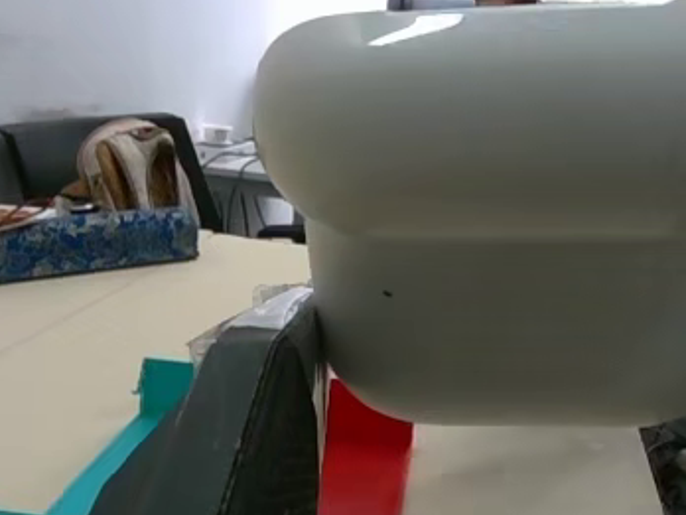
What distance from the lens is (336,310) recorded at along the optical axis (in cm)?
9.1

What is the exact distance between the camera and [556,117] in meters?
0.067

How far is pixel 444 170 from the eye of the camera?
71 millimetres

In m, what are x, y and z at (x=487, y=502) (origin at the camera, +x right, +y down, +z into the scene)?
(0.070, 0.120, 0.375)

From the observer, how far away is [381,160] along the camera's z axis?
0.072 metres

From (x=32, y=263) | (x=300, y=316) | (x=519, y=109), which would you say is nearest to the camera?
(x=519, y=109)

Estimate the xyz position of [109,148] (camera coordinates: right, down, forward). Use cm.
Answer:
(-35.3, -16.5, 124.1)

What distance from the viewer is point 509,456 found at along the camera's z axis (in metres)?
0.420

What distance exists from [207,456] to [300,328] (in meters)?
0.026

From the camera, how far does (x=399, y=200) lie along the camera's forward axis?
0.245ft

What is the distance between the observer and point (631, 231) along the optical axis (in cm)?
7.4

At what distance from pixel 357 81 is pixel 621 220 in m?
0.028

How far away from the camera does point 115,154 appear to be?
48.95 inches

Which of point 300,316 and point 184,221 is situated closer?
point 300,316

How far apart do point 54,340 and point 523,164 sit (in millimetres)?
571

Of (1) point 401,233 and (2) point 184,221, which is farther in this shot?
(2) point 184,221

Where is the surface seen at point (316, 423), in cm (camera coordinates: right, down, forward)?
(-0.3, 1.9, 9.0)

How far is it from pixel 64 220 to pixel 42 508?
0.451 m

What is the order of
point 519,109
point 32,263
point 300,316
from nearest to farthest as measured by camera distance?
point 519,109
point 300,316
point 32,263

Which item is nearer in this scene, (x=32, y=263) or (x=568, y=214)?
(x=568, y=214)

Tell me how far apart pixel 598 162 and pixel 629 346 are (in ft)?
0.083

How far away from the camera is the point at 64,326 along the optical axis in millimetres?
620

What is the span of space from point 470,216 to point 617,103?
1.7cm
